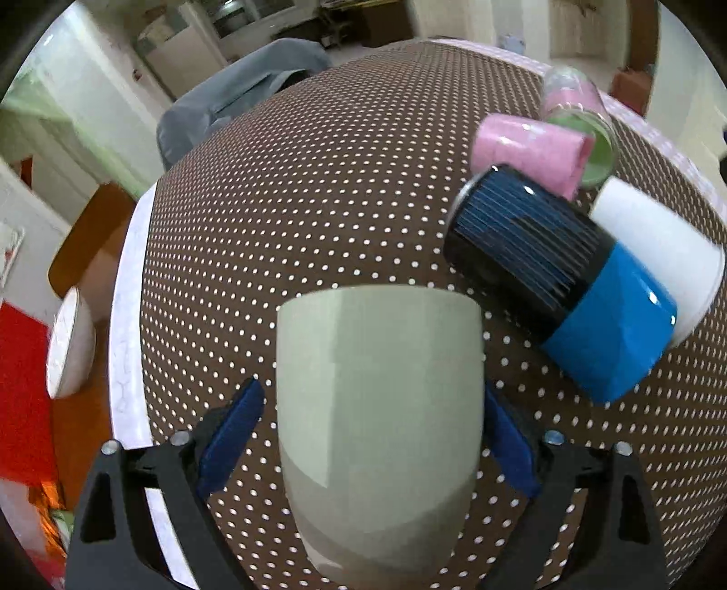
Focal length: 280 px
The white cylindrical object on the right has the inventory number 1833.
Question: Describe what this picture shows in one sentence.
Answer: A gripper reaches around a pale green cup-like object on a table with a brown, white-dotted cloth, with several other cylindrical objects lying nearby on the right.

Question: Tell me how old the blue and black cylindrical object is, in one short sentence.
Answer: Its age can't be told from the photo.

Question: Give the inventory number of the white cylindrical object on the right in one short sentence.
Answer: Its inventory number is 1833.

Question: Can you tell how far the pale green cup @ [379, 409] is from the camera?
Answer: Its depth is about 66mm.

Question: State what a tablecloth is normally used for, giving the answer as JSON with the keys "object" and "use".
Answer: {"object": "tablecloth", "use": "covering and protecting a table"}

